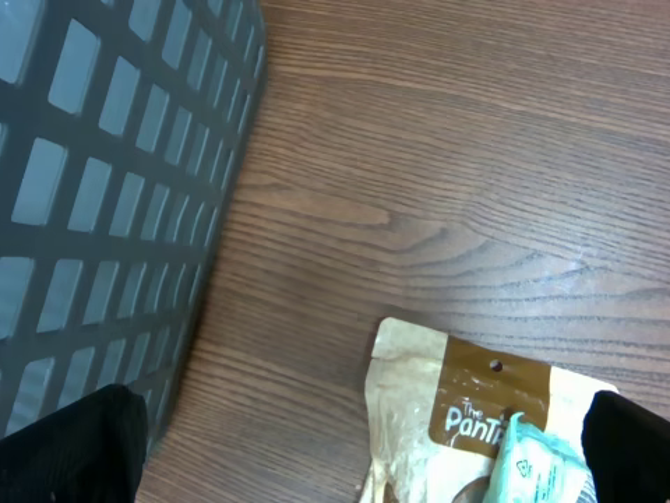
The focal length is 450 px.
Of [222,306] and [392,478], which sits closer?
[392,478]

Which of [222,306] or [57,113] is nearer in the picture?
[57,113]

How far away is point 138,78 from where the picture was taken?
17.0 cm

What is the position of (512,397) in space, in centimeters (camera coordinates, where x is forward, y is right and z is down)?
(27.0, 10.9, 8.9)

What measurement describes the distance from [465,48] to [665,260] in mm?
190

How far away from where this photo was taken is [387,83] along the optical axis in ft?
1.03

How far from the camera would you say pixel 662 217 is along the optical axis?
0.28 metres

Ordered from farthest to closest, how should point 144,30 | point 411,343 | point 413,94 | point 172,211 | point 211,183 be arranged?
point 413,94 → point 411,343 → point 211,183 → point 172,211 → point 144,30

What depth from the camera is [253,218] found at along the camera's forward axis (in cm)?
32.6

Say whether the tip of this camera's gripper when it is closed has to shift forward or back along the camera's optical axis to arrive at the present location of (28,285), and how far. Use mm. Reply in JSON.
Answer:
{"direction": "forward", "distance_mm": 51}

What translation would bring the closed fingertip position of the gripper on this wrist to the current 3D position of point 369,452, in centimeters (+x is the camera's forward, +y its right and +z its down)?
(20.5, 1.9, 9.9)

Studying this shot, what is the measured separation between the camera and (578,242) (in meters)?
0.28

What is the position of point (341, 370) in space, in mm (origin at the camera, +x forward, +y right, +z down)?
(307, 5, 81)

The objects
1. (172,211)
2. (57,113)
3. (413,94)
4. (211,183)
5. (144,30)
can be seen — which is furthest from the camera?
(413,94)

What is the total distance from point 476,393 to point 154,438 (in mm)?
206

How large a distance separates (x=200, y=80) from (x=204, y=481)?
264 millimetres

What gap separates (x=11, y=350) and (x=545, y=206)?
0.934 feet

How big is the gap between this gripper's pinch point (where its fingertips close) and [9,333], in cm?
11.5

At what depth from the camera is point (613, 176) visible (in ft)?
0.93

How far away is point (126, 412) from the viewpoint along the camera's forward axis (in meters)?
0.09

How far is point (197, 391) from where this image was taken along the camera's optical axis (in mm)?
325

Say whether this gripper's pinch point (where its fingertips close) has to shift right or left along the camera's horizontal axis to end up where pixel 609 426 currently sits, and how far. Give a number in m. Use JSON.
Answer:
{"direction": "right", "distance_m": 0.048}

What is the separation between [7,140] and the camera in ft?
0.41

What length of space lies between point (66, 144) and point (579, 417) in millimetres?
298

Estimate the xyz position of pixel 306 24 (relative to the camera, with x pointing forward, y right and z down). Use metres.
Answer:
(0.328, -0.020, -0.164)

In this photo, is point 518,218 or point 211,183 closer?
point 211,183

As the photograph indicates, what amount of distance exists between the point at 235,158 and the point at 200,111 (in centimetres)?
6.7
